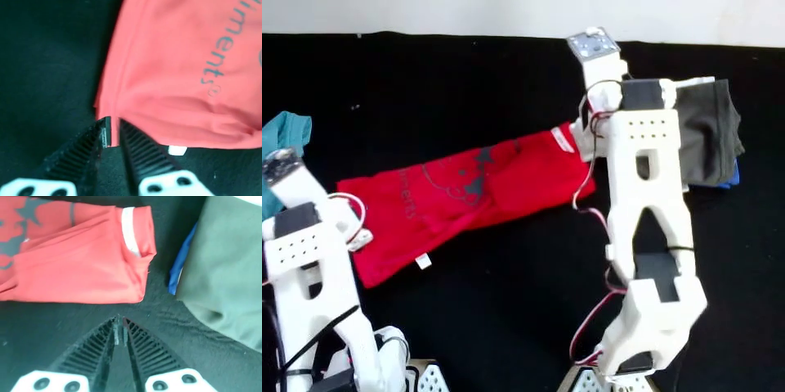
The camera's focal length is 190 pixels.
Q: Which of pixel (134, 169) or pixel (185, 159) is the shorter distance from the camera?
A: pixel (134, 169)
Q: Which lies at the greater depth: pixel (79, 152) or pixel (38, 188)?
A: pixel (79, 152)
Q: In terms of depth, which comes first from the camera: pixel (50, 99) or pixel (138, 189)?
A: pixel (138, 189)
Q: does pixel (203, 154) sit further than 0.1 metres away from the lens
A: yes
